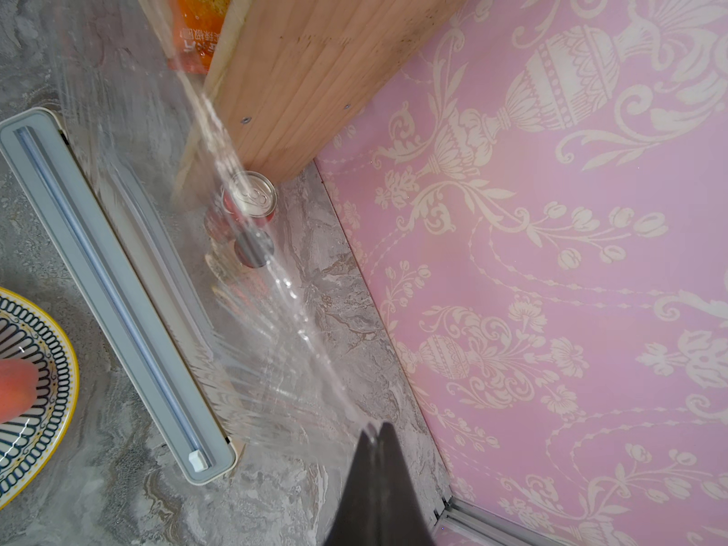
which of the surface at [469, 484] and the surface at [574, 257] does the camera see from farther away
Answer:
The surface at [469, 484].
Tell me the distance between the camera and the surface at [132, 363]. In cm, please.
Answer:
29.0 cm.
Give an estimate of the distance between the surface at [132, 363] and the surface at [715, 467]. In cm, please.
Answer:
59.0 cm.
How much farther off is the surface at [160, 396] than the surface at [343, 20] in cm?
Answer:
8.5 cm.
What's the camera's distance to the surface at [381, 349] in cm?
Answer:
58.4 cm.
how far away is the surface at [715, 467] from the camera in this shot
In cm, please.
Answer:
30.9 cm.
